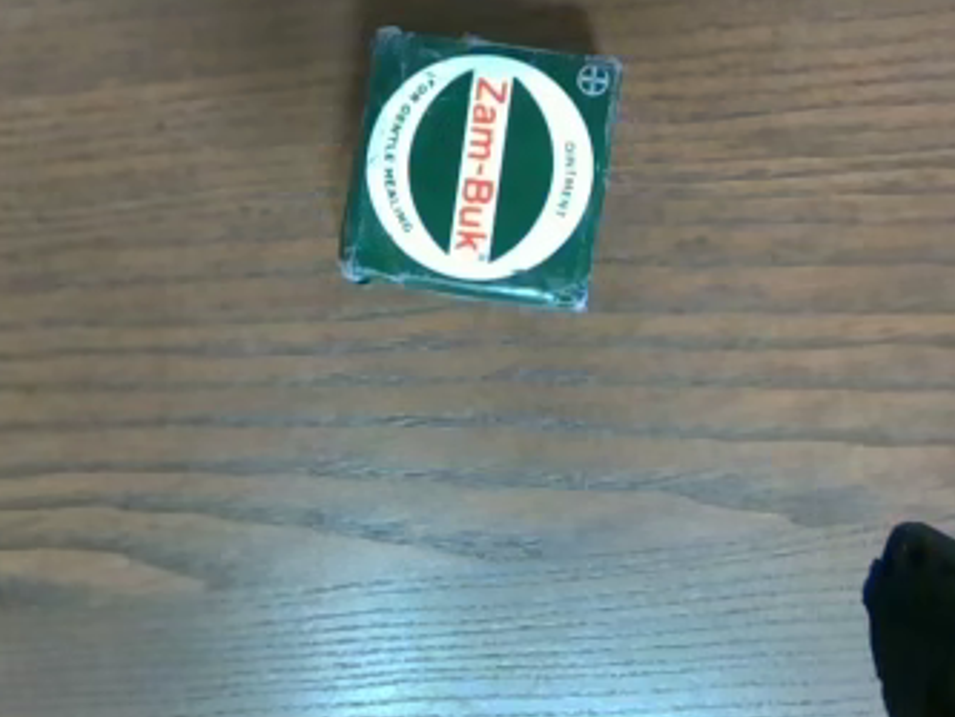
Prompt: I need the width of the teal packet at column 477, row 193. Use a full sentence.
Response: Side to side, the width of the teal packet at column 477, row 193 is about 0.061 metres.

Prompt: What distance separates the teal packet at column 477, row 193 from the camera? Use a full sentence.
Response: The camera is separated from the teal packet at column 477, row 193 by 0.230 metres.

